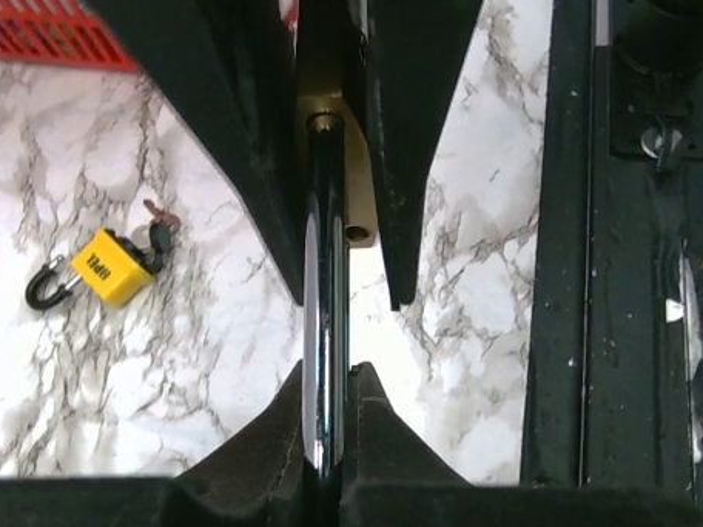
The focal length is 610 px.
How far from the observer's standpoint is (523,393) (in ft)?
1.221

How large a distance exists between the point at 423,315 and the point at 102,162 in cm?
28.5

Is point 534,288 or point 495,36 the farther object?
point 495,36

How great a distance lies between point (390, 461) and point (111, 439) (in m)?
0.350

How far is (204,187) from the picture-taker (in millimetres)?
468

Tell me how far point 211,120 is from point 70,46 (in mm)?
479

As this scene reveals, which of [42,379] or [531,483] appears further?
[42,379]

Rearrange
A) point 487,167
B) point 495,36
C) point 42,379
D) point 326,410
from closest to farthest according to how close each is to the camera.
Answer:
point 326,410 → point 42,379 → point 487,167 → point 495,36

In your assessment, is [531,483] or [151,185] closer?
[531,483]

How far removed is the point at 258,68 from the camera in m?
0.103

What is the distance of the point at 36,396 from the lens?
1.322 ft

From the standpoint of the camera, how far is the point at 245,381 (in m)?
0.394

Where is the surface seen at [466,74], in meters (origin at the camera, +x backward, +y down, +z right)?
(-0.494, -0.152, 0.093)

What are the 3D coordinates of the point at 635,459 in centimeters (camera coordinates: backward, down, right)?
(-34.9, 11.7, 17.0)

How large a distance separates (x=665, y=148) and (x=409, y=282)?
382 mm

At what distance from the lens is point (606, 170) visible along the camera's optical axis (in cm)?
44.2

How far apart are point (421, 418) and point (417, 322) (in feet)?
0.211

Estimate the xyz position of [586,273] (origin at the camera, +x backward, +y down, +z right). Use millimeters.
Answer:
(-410, 7, 161)

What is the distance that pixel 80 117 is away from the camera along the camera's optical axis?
51.3cm

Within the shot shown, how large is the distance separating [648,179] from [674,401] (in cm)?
16.3

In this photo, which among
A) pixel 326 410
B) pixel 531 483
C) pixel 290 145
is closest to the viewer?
pixel 326 410

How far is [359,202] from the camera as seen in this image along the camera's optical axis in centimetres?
12.5

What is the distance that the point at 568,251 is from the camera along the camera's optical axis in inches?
16.53
